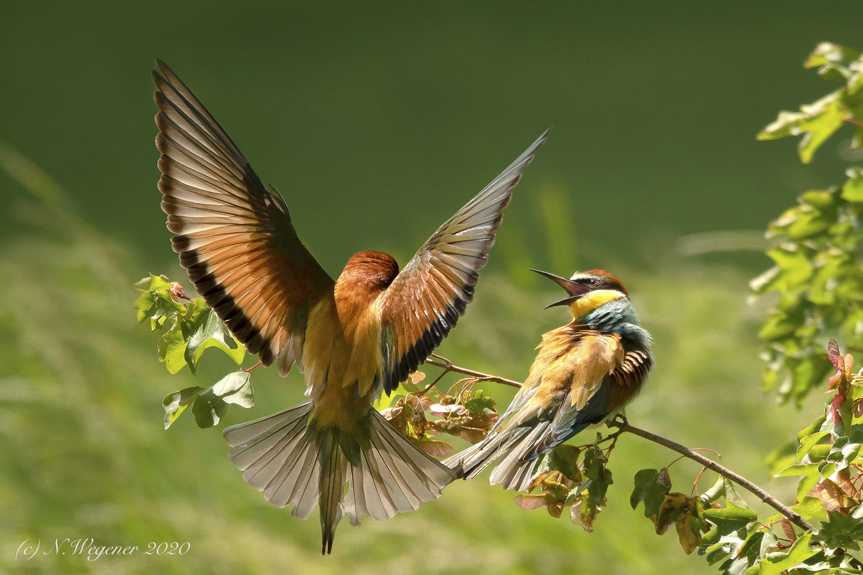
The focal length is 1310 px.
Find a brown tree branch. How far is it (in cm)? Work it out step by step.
Pixel: (653, 437)
Edges: (436, 354), (812, 527)
Span in pixels = sqrt((812 - 436)^2 + (527 - 354)^2) = 414 px
Real span: about 28.0 cm
Depth = focal length * real span / span in pixels = 1310 * 28.0 / 414 = 88.6 cm
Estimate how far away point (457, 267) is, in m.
0.965
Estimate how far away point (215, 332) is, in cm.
97.5
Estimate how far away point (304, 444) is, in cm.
101.5
